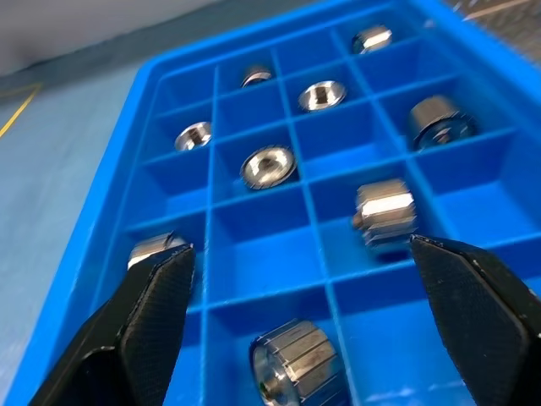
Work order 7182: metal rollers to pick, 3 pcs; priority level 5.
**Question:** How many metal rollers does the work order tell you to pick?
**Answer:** 3 pcs

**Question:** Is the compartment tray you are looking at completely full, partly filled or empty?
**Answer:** The tray is partly filled, with some compartments left empty.

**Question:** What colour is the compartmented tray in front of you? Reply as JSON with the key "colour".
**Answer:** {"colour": "blue"}

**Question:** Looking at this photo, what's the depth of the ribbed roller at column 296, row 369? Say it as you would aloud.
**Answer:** Twelve centimetres

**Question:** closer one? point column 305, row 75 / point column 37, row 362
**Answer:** Point column 37, row 362

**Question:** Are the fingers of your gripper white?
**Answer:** No, they are black.

